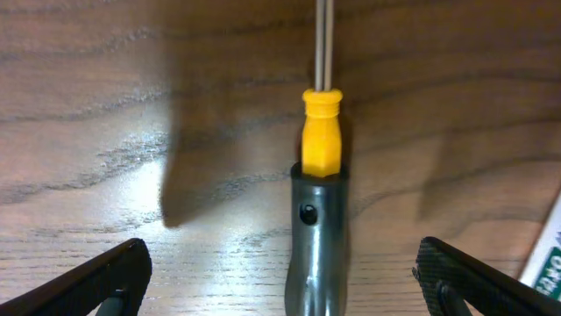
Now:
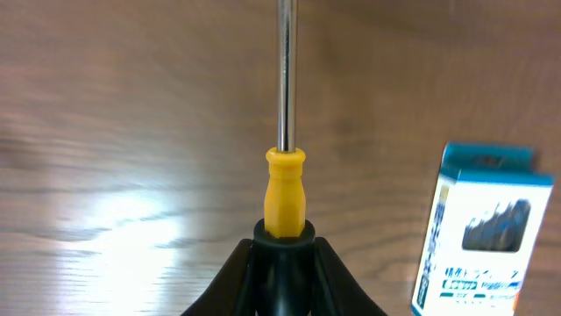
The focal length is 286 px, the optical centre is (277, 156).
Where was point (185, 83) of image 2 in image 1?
out of view
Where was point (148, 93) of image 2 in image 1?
out of view
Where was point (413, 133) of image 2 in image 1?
out of view
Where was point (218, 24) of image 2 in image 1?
out of view
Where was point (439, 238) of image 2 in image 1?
out of view
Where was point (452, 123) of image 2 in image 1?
out of view
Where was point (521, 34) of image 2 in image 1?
out of view
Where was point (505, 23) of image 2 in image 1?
out of view
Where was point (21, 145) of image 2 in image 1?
out of view
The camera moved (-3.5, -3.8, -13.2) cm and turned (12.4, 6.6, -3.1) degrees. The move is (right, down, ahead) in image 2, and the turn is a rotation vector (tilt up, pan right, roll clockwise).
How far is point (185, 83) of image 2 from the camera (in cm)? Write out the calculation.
Same point in image 1: out of view, so can't triangulate
Estimated depth ≈ 19.3 cm
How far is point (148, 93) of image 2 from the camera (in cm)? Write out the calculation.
Same point in image 1: out of view, so can't triangulate
Estimated depth ≈ 19.2 cm
